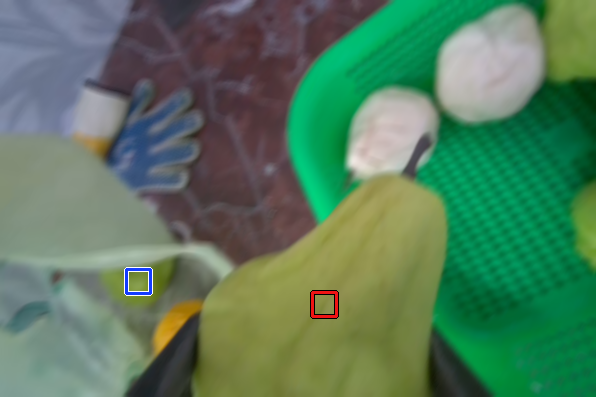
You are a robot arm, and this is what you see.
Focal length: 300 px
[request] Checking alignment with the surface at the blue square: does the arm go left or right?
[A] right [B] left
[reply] B
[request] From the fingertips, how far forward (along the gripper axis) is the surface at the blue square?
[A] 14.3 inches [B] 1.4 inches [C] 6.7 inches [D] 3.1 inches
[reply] C
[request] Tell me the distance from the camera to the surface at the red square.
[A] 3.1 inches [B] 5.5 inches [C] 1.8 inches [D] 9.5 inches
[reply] A
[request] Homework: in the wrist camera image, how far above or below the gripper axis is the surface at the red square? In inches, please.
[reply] Up 0.8 inches
